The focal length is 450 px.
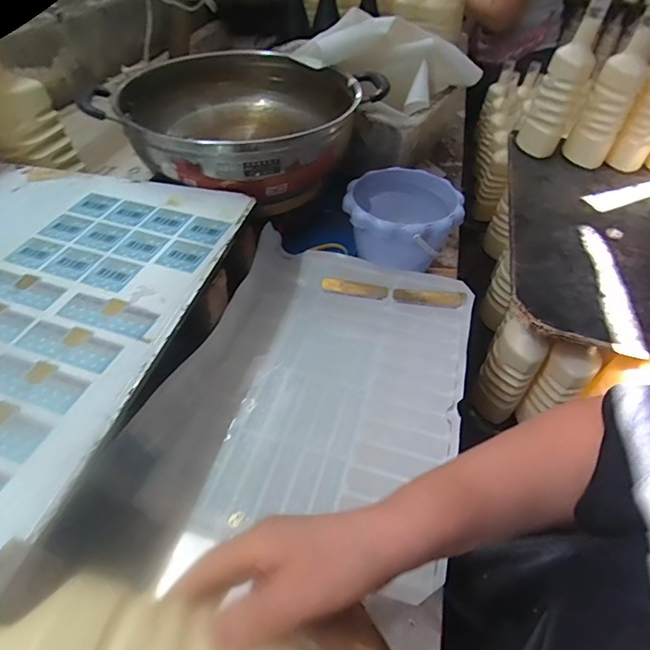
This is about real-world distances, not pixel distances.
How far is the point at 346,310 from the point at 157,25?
94.9cm

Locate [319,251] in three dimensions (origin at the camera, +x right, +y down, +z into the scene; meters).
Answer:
(-0.007, -0.107, 0.661)

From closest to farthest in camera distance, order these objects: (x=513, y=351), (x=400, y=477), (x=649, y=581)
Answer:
1. (x=649, y=581)
2. (x=400, y=477)
3. (x=513, y=351)

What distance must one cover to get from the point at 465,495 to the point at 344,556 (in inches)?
3.46

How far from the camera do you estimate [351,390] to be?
1.721 ft

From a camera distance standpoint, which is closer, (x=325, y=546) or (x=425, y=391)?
(x=325, y=546)

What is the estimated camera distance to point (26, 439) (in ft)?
1.126

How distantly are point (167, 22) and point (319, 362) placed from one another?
997 mm

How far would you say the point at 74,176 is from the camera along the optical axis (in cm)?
59.5

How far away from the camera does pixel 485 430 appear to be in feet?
2.578

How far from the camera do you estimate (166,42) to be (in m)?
1.112

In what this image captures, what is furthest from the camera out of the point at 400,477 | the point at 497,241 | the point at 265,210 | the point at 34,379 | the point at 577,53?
the point at 497,241

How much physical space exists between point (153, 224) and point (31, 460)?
0.938 feet

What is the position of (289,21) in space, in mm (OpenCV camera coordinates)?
(-92, -787, 1175)

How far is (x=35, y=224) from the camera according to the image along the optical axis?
526 millimetres

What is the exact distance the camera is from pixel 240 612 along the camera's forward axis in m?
0.249

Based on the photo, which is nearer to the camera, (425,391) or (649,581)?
(649,581)

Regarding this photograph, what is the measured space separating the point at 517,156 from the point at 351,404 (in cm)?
71.5

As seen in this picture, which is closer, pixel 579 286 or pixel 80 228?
pixel 80 228

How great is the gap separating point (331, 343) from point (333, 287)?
0.102 metres

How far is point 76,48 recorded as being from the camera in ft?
3.560

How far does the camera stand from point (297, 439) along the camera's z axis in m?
0.478

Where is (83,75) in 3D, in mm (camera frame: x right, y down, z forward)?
(-587, -607, 1102)
